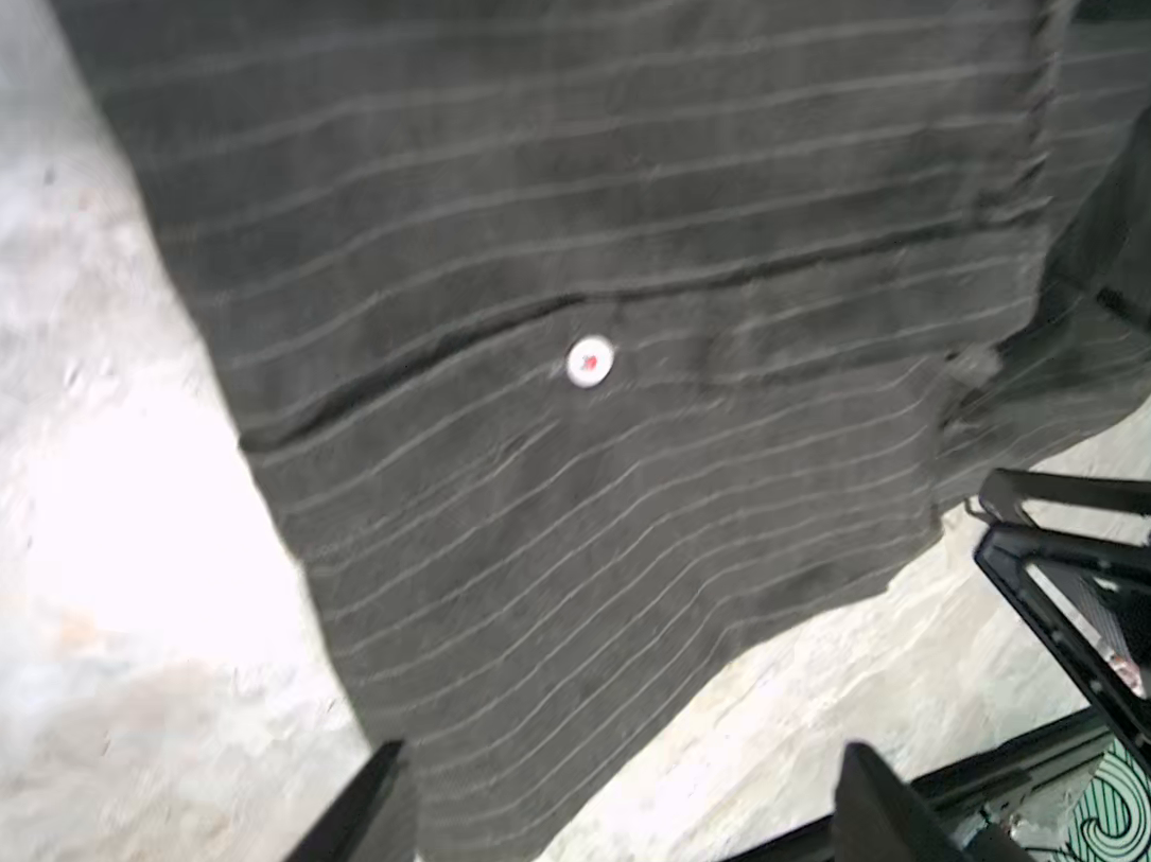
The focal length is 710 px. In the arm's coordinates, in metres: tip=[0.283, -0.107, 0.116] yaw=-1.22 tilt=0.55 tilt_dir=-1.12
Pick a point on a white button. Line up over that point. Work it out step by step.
White button: at (592, 355)
Going straight down, the gripper lands at: (401, 439)
Error right in the image ≈ 0.047 m
Error up in the image ≈ 0.013 m
Image right, in the arm's axes = (cos(yaw), sin(yaw)) = (cos(-1.22), sin(-1.22)) = (0.344, -0.939)
Image up, in the arm's axes = (-sin(yaw), cos(yaw)) = (0.939, 0.344)
Move = error right * image right + error up * image up = 0.047 * (0.344, -0.939) + 0.013 * (0.939, 0.344) = (0.028, -0.040) m
Goal = tip + move = (0.283, -0.107) + (0.028, -0.040) = (0.311, -0.147) m
Distance to move = sqrt(0.028^2 + (-0.040)^2) = 0.049 m
Lined up to begin with (within 0.02 m)? 0.049 >= 0.02, so no
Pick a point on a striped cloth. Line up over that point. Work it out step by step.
Striped cloth: at (740, 76)
Going straight down, the gripper lands at: (401, 439)
Error right in the image ≈ 0.077 m
Error up in the image ≈ 0.075 m
Image right, in the arm's axes = (cos(yaw), sin(yaw)) = (cos(-1.22), sin(-1.22)) = (0.344, -0.939)
Image up, in the arm's axes = (-sin(yaw), cos(yaw)) = (0.939, 0.344)
Move = error right * image right + error up * image up = 0.077 * (0.344, -0.939) + 0.075 * (0.939, 0.344) = (0.097, -0.047) m
Goal = tip + move = (0.283, -0.107) + (0.097, -0.047) = (0.380, -0.154) m
Distance to move = sqrt(0.097^2 + (-0.047)^2) = 0.108 m
Lined up to begin with (within 0.02 m)? 0.108 >= 0.02, so no
